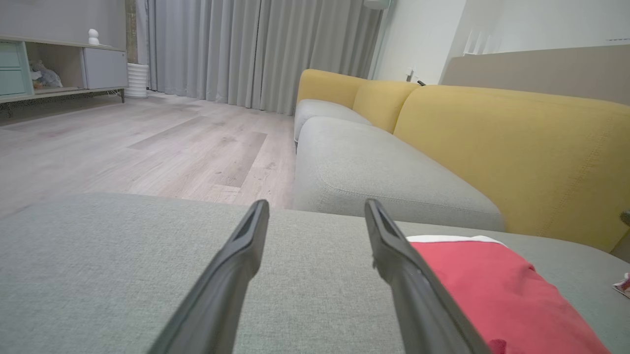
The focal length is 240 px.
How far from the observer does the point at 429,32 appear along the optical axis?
1.863 meters

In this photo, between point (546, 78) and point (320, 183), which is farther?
point (546, 78)

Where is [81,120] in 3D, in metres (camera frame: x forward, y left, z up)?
(1.608, 1.619, 0.466)

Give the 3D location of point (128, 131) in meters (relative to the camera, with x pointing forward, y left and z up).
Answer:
(1.578, 1.244, 0.376)

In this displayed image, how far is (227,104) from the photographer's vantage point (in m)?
3.279

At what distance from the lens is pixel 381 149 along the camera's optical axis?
0.888 metres

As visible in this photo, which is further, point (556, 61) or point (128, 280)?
point (556, 61)

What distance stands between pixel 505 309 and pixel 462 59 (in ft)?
5.654

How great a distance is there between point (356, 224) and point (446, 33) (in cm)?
191.0

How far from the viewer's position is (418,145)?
4.101ft

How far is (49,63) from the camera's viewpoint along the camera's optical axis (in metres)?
1.694

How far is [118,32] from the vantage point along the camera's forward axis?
2.361 metres

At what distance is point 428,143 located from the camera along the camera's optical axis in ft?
3.818

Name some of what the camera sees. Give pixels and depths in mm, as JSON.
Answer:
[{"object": "garment", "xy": [496, 290], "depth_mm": 224}]

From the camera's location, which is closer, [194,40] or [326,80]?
[326,80]

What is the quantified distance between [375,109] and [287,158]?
0.813 metres

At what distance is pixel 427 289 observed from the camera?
0.066 metres

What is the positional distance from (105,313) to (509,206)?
0.891 meters
